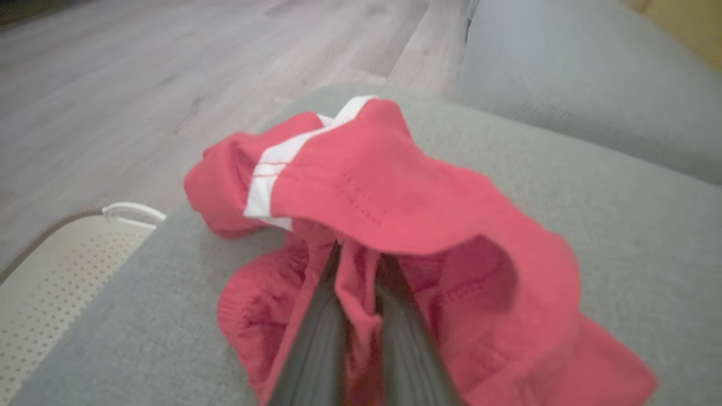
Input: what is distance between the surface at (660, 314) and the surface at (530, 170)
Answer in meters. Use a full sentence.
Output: The surface at (530, 170) lies at a distance from the surface at (660, 314) of about 0.122 meters.
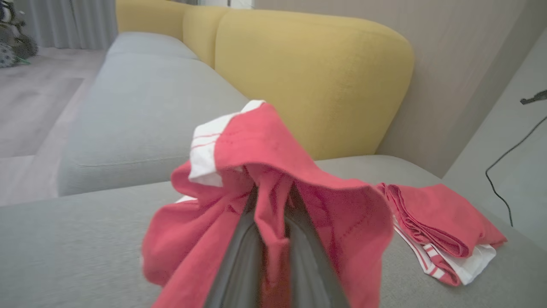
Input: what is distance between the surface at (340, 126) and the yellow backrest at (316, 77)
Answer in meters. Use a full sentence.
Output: The yellow backrest at (316, 77) lies at a distance from the surface at (340, 126) of about 0.153 meters.
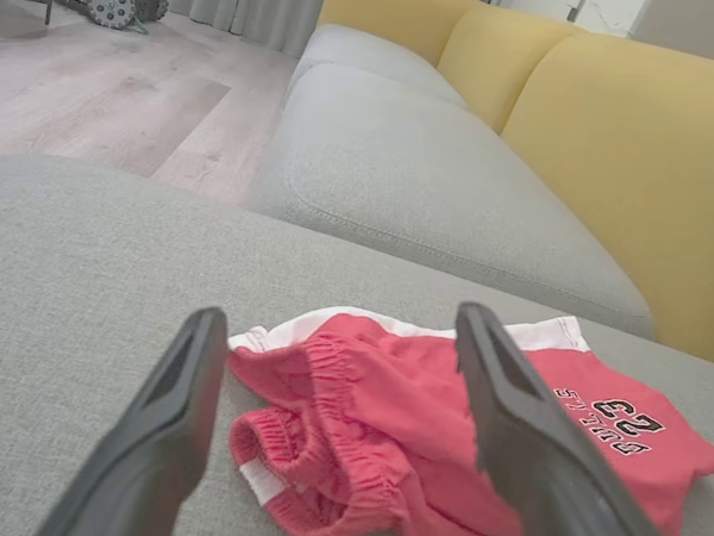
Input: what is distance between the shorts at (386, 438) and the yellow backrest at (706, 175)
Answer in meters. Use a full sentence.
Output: The yellow backrest at (706, 175) lies at a distance from the shorts at (386, 438) of about 0.824 meters.
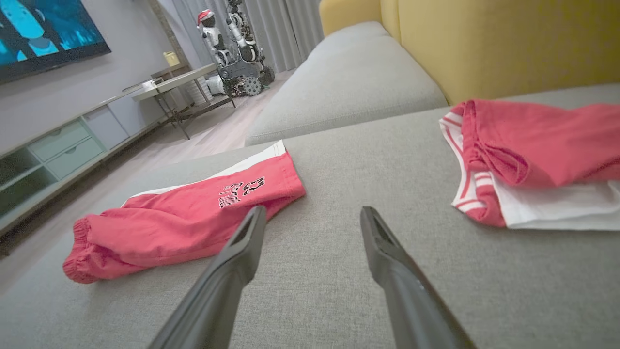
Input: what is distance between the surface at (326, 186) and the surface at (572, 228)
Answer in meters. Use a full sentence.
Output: The surface at (572, 228) lies at a distance from the surface at (326, 186) of about 0.215 meters.
